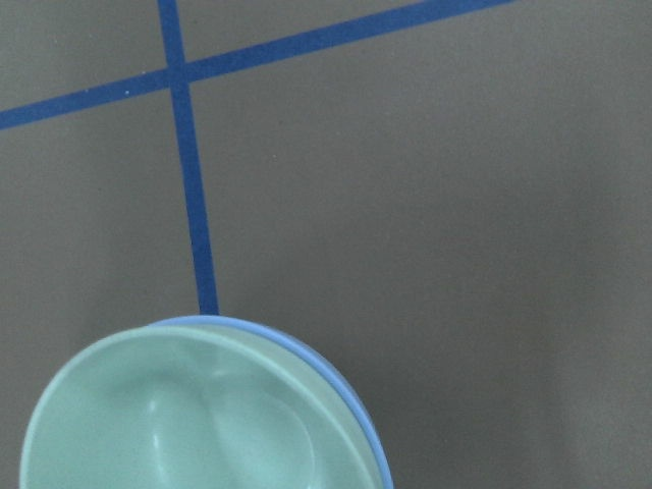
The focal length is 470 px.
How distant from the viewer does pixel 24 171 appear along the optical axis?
0.860ft

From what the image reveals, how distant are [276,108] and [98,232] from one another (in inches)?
4.63

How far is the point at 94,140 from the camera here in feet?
0.83

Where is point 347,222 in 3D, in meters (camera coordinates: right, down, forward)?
(0.011, -0.010, 0.237)

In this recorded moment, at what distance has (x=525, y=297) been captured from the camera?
22.5 cm

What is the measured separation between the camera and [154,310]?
0.823 feet

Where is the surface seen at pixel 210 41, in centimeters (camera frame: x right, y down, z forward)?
(-6.1, -10.6, 24.7)

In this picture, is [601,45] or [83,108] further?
[83,108]

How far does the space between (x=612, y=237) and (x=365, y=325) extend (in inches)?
4.87

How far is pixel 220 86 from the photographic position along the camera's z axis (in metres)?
0.25

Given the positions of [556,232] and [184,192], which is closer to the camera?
[556,232]

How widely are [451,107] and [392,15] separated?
55 millimetres

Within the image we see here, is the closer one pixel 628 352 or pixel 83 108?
pixel 628 352

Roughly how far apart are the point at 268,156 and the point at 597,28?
170mm

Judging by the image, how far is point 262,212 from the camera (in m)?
0.24

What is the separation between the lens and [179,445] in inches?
8.91

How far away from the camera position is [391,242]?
23.4 cm

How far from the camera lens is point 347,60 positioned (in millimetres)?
237

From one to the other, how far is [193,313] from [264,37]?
14.9cm

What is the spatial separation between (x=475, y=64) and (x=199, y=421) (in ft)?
0.72

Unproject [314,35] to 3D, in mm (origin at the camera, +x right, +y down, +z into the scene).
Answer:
(-6, -105, 238)
